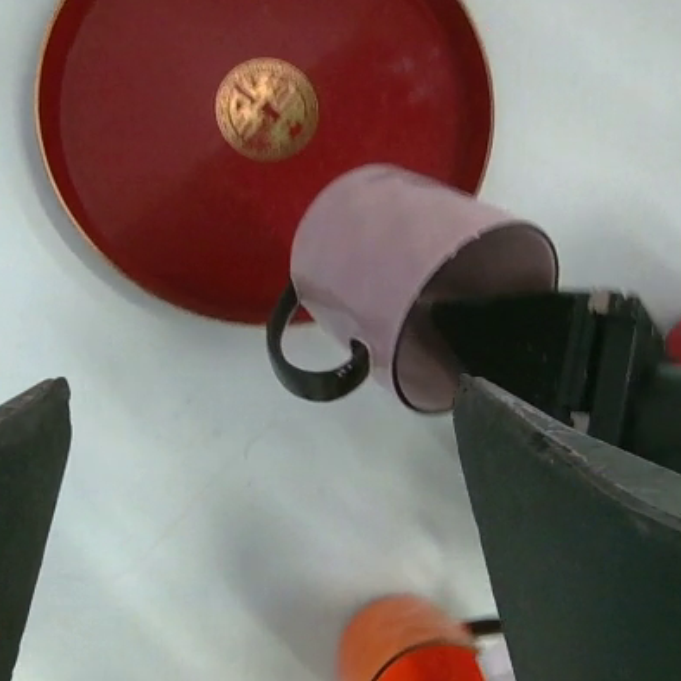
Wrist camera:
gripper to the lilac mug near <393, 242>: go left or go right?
Right.
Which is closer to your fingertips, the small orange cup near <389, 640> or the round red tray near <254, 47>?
It's the small orange cup.
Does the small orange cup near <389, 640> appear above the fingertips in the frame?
No.
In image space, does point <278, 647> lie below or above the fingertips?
Point <278, 647> appears below the fingertips in the image.
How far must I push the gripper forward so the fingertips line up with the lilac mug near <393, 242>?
114 millimeters or so.
